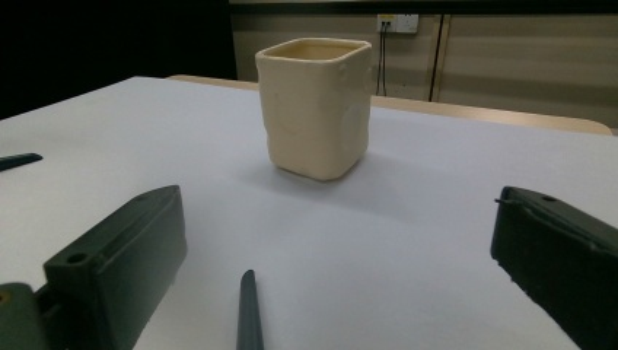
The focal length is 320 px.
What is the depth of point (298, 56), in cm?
30.3
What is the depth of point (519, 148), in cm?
31.9
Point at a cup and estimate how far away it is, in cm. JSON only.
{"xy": [317, 110], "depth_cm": 24.6}
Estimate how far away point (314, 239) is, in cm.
22.7
